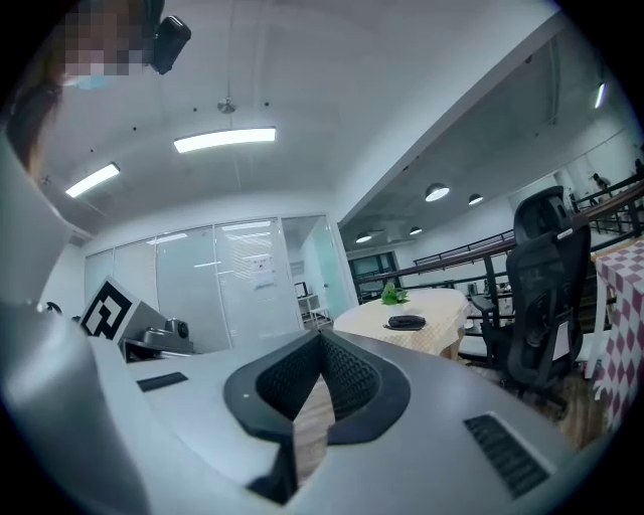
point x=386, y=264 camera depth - 6.35 m
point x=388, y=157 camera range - 1.46 m
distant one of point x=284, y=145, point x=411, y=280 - point x=411, y=280
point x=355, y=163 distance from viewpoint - 2.01 m
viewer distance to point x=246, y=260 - 2.14 m
